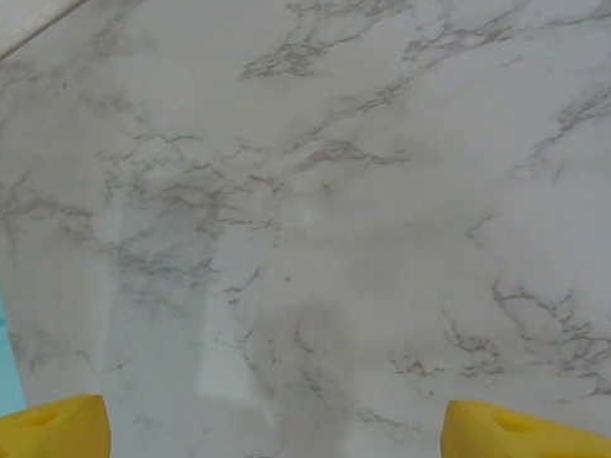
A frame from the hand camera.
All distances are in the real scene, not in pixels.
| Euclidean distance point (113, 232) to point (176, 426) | 154 millimetres |
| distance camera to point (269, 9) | 336 millimetres |
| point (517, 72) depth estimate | 237 millimetres |
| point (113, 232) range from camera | 365 millimetres |
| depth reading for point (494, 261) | 220 millimetres |
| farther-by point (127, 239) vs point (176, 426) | 67 millimetres |
